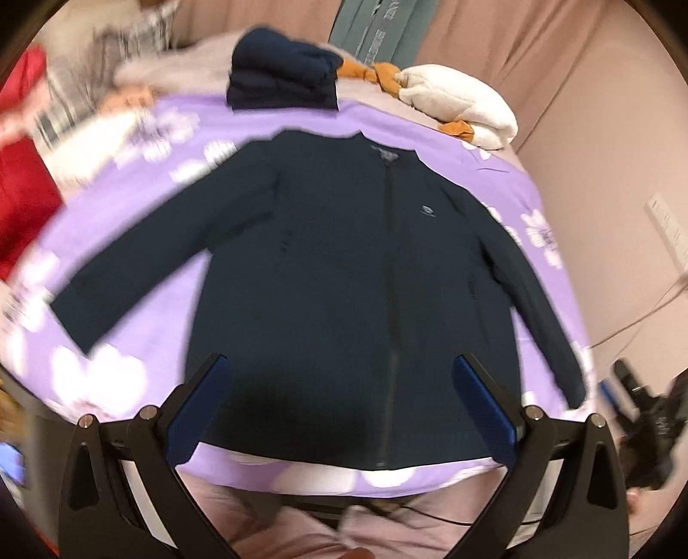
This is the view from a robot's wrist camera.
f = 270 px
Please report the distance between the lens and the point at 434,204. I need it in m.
It's roughly 0.534 m from the lens.

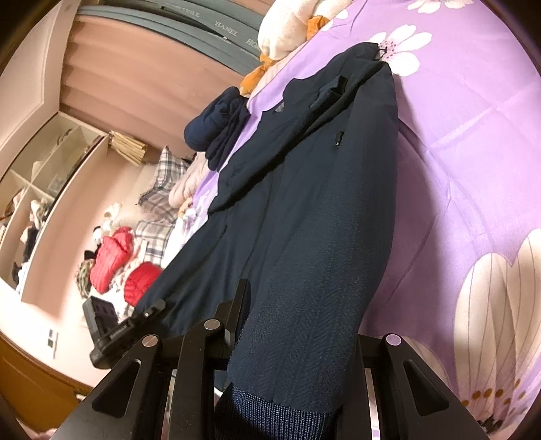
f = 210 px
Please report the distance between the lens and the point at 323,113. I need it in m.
It's roughly 0.272 m from the lens.

